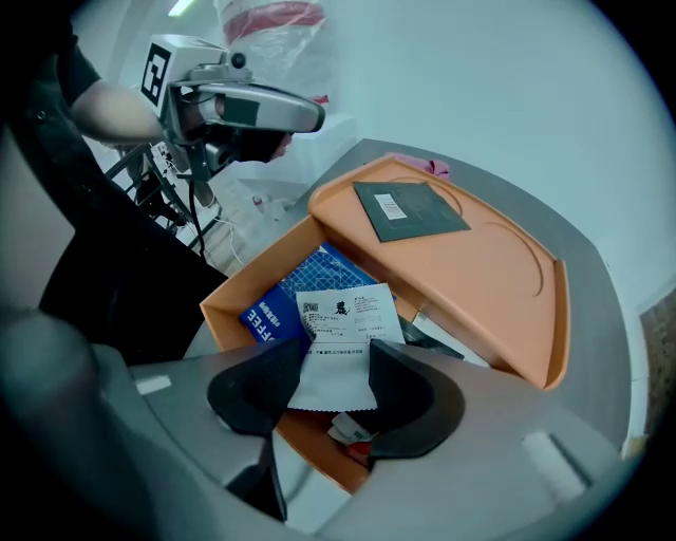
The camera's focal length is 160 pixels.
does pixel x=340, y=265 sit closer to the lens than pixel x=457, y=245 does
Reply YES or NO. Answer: NO
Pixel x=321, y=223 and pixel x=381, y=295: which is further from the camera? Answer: pixel x=321, y=223
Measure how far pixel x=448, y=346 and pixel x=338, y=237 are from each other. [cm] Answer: 14.1 centimetres
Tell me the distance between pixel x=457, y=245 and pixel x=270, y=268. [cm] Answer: 15.7 centimetres
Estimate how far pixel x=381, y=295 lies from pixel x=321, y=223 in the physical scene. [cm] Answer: 9.0 centimetres
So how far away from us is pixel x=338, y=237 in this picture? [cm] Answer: 14.7 centimetres
